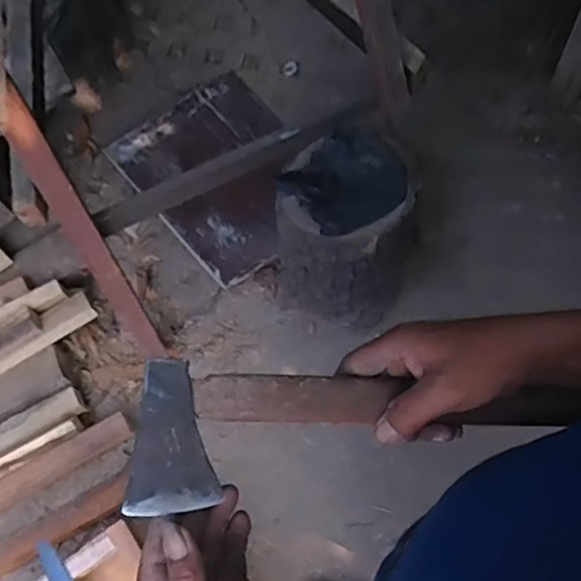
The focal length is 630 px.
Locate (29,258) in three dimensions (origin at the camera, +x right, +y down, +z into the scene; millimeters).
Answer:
(-613, -57, 1580)

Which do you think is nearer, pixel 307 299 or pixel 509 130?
pixel 307 299

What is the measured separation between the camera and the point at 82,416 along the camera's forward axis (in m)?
1.479

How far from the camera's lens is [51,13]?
65.37 inches

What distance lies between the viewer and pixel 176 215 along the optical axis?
161.2 centimetres

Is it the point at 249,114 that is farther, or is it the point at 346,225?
the point at 249,114

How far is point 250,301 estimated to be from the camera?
1.568 m

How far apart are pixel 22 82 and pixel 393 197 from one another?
680 mm

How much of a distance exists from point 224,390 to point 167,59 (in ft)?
5.289

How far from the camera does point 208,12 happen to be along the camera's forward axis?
1.897 meters

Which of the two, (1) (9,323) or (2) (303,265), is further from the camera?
(1) (9,323)

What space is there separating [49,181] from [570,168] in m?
1.139

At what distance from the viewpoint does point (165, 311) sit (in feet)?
5.184

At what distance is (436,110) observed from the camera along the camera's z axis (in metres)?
1.605

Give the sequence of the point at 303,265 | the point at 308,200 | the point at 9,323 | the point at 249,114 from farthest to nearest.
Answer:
the point at 249,114 → the point at 9,323 → the point at 303,265 → the point at 308,200

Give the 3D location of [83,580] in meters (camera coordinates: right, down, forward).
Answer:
(-0.366, 0.514, 1.056)

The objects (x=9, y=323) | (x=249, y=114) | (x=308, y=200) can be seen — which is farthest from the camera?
(x=249, y=114)

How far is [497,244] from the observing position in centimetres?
150.2

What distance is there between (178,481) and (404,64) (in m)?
1.016

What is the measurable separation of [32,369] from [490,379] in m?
1.297

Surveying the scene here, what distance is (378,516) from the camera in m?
1.334

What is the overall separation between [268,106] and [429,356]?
4.720ft

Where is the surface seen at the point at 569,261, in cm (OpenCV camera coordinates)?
(65.6, -5.8, 147.3)
